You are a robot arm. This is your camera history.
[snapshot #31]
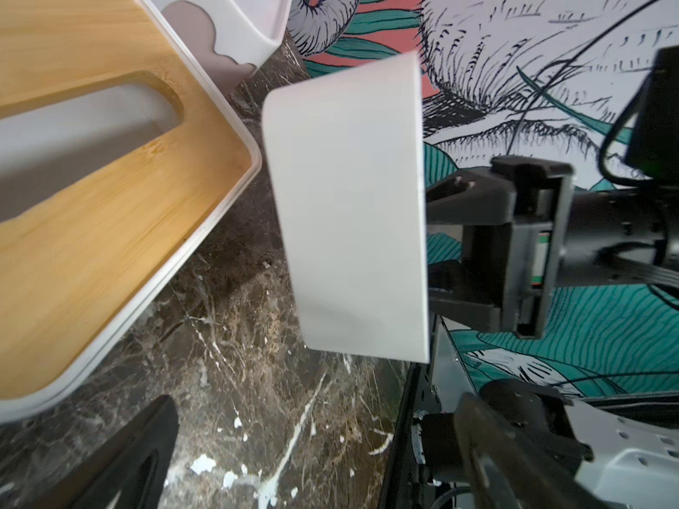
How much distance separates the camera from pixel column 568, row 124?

44.9 centimetres

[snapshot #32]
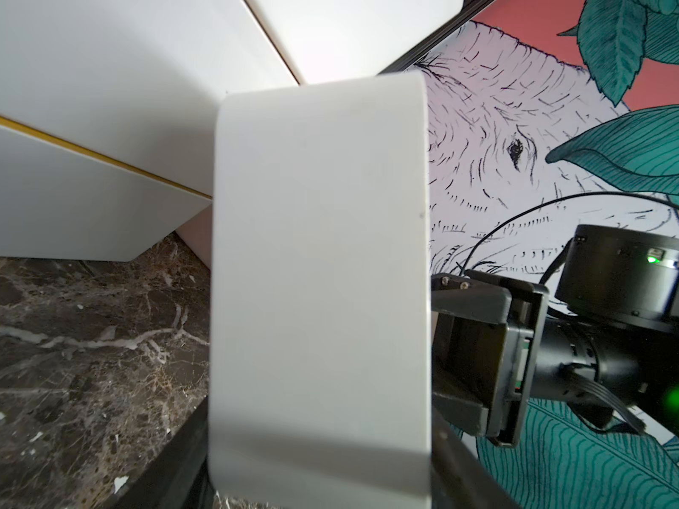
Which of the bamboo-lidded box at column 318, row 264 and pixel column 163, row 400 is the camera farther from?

Pixel column 163, row 400

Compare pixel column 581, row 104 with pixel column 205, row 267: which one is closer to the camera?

Pixel column 205, row 267

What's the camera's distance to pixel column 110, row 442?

15.6 centimetres

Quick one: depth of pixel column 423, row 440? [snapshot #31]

33.2 centimetres

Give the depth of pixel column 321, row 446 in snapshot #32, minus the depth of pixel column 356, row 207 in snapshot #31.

-3.9 centimetres

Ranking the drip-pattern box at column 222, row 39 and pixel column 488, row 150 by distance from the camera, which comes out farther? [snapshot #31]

Pixel column 488, row 150

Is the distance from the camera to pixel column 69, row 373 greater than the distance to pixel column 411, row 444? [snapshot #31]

No

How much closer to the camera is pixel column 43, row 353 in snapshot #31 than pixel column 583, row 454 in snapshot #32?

45.6 centimetres

